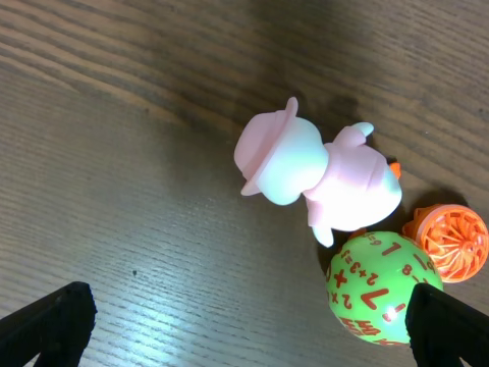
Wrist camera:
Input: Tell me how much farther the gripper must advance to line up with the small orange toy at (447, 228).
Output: Estimated 0.11 metres.
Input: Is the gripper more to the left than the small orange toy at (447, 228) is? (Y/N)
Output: Y.
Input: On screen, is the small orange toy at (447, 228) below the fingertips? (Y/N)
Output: N.
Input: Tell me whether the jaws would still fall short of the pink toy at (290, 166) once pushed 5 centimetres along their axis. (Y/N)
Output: Y.
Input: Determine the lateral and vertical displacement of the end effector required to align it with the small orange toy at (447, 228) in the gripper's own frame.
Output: It's 0.13 metres right and 0.05 metres down.
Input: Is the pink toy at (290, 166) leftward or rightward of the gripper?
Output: Hmm, right.
